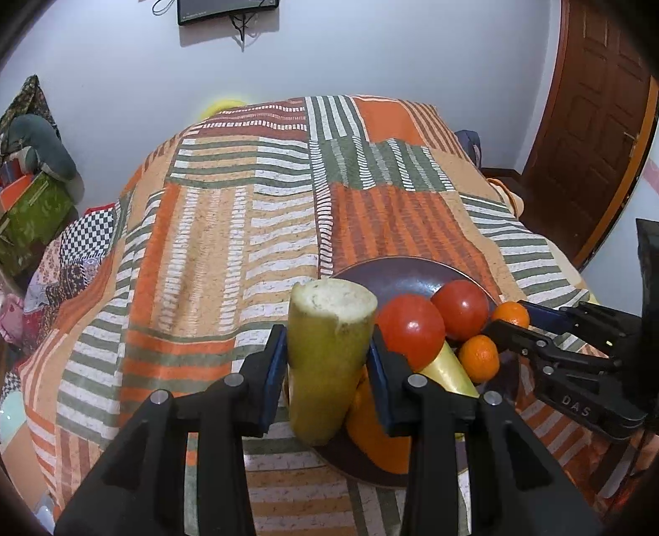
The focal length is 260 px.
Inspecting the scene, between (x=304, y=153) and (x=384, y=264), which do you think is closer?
(x=384, y=264)

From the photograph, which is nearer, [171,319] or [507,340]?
[507,340]

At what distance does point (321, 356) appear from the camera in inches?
3.62

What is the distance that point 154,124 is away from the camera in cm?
82.4

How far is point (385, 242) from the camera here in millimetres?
270

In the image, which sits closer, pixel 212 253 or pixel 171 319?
pixel 171 319

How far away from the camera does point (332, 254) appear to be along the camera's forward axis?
0.25 meters

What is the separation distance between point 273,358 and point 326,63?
1.22 m

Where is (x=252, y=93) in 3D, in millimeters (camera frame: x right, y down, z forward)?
(-336, -762, 900)

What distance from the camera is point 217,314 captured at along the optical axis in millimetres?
219

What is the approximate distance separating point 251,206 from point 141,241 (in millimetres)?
136

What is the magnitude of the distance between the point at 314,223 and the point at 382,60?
1.16 m

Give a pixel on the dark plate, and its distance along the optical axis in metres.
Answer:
(394, 276), 0.225 metres

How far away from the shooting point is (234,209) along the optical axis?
0.930 ft

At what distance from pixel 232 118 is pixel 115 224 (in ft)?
0.94

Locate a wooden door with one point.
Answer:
[599, 122]

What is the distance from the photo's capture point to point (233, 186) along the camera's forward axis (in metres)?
0.30

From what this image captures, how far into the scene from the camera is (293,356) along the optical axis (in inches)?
3.99

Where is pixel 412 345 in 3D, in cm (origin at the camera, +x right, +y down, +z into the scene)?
(4.4, 4.1, 12.8)
